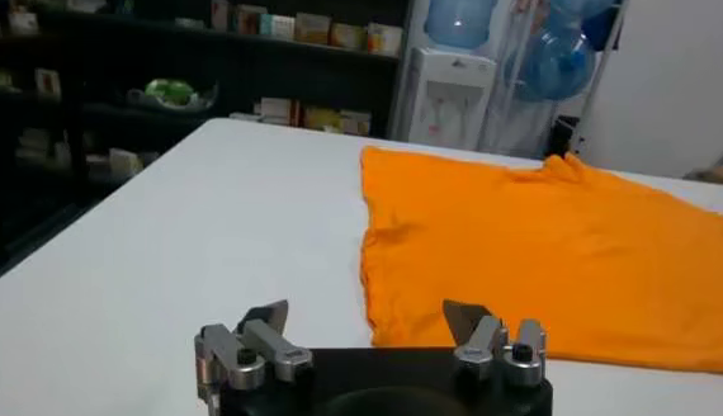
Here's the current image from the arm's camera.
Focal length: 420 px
What's the range from the camera to the surface at 61,341, in millimetres?
Looking through the camera, the surface at 61,341 is about 261 mm away.

What's the range from the camera to the surface at 429,330, in millimetres?
Looking through the camera, the surface at 429,330 is about 314 mm away.

What's the range from the camera to the surface at 208,6, in millimetres?
Looking through the camera, the surface at 208,6 is about 1879 mm away.

What's the range from the camera to the surface at 227,258, in millimetres?
Looking through the camera, the surface at 227,258 is about 369 mm away.

What's the range from the camera to the surface at 327,103, in millimetres?
Looking through the camera, the surface at 327,103 is about 2048 mm away.

What's the range from the camera to the surface at 631,240, in millimetres?
Looking through the camera, the surface at 631,240 is about 511 mm away.

Taking 800 mm as the threshold, is the surface at 349,97 beyond it from the camera? Yes or no?
yes

